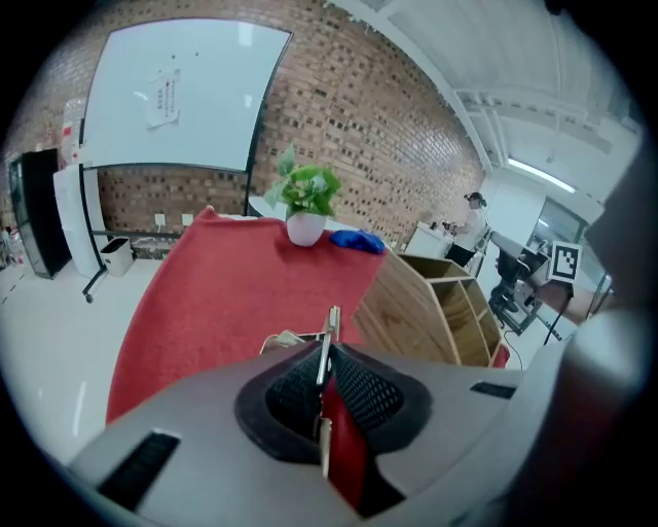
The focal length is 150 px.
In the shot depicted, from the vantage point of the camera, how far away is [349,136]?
4.357 feet

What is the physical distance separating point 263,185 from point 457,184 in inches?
137.95

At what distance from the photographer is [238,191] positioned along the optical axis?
1262mm

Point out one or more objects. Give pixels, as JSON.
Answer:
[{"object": "clip", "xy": [329, 334]}, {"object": "box", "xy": [436, 303]}]

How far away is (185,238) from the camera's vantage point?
0.273 metres

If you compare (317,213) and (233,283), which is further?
(317,213)

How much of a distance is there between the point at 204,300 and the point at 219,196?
1.457m

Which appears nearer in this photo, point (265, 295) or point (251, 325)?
point (251, 325)

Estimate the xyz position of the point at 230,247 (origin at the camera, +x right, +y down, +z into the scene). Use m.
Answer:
(-0.218, -0.028, 0.315)

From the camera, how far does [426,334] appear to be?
13.7cm

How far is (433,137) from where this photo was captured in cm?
165.9

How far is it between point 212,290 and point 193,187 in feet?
4.892

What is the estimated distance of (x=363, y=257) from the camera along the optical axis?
497 millimetres

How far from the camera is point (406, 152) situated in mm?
1670

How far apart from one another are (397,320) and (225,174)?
1.603 m

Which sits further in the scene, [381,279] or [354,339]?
[354,339]

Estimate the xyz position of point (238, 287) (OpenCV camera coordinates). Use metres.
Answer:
(-0.152, 0.046, 0.239)

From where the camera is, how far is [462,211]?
308.5cm
